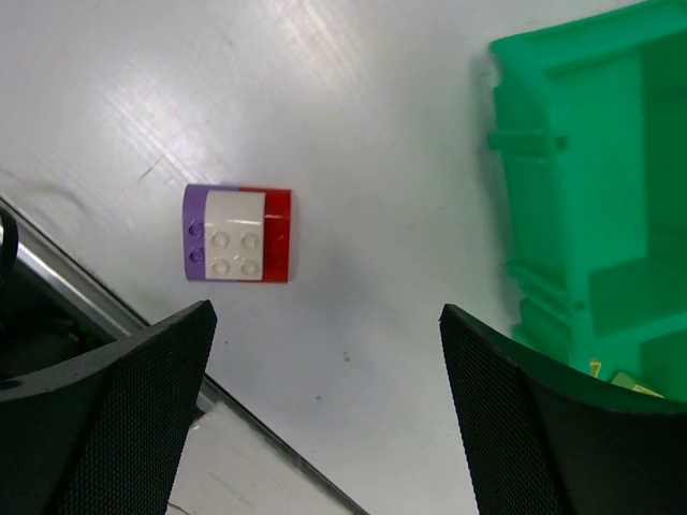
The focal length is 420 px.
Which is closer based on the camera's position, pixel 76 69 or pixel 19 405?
pixel 19 405

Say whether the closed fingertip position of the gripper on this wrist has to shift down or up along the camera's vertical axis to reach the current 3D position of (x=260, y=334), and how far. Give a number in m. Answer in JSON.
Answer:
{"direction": "down", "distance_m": 0.034}

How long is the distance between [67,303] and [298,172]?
0.17 meters

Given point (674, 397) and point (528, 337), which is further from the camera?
point (674, 397)

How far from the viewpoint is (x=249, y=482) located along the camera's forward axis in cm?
33.2

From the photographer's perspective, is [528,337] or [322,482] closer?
[528,337]

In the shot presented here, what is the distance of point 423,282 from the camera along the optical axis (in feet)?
0.98

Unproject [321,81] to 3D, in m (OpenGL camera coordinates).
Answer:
(-0.012, 0.107, -0.249)

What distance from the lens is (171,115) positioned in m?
0.24

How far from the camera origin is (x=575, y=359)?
240mm

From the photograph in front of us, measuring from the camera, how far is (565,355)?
0.25 metres

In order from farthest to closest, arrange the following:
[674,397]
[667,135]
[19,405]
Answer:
1. [674,397]
2. [667,135]
3. [19,405]

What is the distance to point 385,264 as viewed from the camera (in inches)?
11.50

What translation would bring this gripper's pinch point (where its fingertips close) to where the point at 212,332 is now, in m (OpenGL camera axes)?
(-0.041, -0.008, -0.002)

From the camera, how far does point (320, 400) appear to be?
321mm

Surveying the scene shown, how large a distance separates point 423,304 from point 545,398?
0.23 meters

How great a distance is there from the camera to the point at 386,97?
256 millimetres

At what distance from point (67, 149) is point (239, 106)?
10.3 cm

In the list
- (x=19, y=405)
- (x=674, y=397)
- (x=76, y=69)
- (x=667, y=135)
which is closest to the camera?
(x=19, y=405)

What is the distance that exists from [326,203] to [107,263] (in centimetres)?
14.5

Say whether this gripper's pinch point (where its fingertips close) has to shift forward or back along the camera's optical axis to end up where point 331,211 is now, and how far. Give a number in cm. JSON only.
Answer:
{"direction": "forward", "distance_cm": 12.6}

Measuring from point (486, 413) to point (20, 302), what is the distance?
0.925 ft

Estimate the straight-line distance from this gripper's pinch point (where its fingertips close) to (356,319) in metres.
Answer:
0.16

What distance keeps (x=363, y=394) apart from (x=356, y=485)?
3.62 inches

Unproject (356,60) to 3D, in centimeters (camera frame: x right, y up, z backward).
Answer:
(0.9, 11.8, -24.7)

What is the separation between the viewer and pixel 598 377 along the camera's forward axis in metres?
0.35

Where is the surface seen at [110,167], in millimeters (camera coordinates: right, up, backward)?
(-138, 55, -248)
